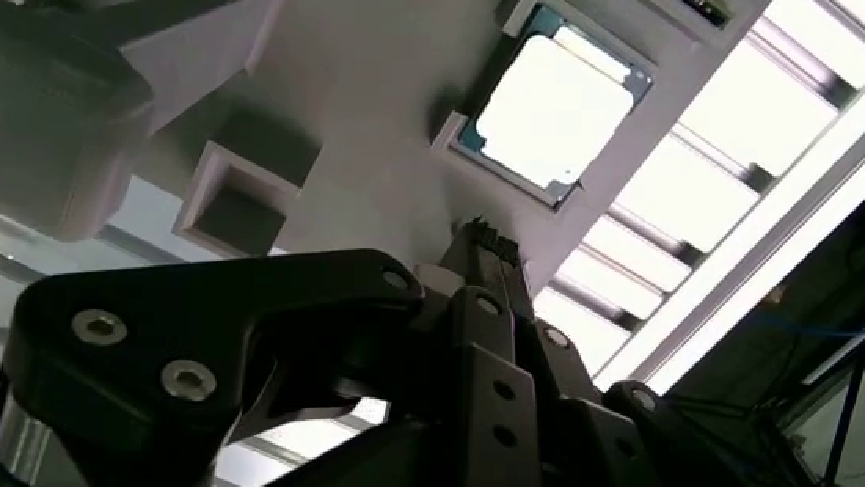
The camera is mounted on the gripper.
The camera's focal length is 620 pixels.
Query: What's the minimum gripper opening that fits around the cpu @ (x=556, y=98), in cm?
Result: ~4.4 centimeters
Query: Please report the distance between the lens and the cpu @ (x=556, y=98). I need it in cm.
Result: ~20.7 centimeters
